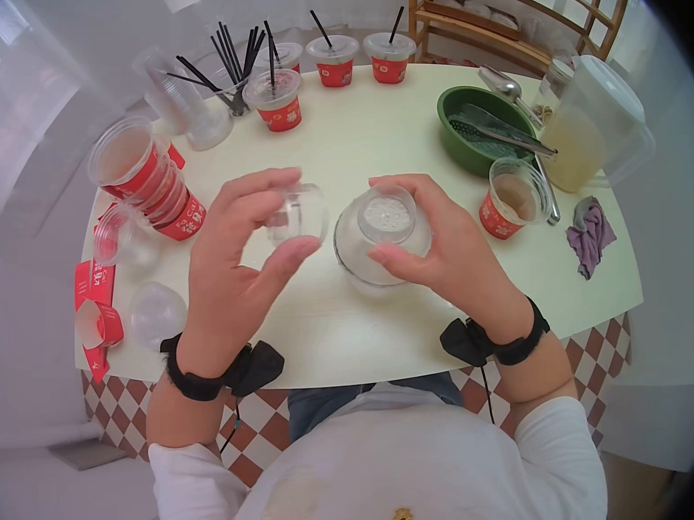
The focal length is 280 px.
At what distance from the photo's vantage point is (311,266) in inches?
12.93

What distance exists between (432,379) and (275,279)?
43.1 cm

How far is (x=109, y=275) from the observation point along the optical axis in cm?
38.2

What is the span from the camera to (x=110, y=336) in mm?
314

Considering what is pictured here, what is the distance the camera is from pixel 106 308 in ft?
1.094

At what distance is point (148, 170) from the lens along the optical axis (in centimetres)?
24.6

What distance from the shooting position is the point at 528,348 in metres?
0.205

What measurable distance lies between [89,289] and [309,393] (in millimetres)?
512

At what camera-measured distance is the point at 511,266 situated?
0.348 meters

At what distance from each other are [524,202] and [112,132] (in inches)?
22.10

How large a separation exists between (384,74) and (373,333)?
1.529 ft

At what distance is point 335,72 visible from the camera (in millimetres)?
428

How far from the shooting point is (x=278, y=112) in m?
0.399

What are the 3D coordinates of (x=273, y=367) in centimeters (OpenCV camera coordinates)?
(-6.3, 9.3, 21.8)

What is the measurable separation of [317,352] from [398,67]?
0.521 m

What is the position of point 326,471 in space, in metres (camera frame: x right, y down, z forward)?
(-0.014, 0.196, 0.198)

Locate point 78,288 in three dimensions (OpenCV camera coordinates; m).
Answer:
(-0.586, 0.057, 0.381)

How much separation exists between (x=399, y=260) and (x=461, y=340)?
0.413ft
